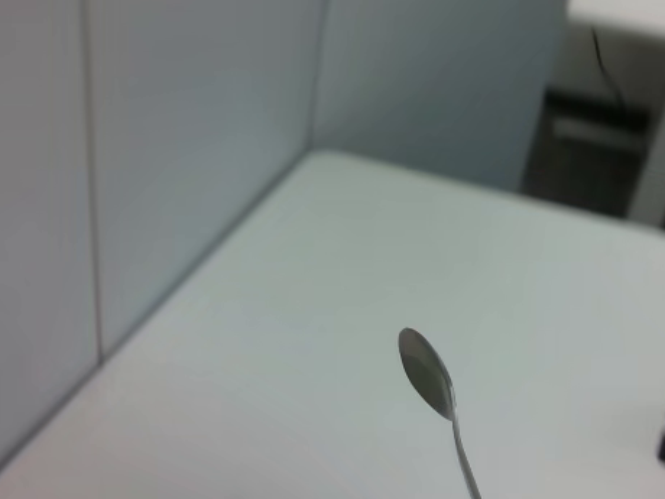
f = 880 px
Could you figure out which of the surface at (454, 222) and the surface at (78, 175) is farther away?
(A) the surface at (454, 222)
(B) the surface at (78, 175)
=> A
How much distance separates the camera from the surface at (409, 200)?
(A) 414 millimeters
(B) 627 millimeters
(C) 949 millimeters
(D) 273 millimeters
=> C
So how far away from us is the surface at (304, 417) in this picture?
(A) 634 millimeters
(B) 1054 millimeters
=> A
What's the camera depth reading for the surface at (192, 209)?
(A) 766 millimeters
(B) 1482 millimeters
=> A
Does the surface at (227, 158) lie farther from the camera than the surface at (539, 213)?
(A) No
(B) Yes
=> A
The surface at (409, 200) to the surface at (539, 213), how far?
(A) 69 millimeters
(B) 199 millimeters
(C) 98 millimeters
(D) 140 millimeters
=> D
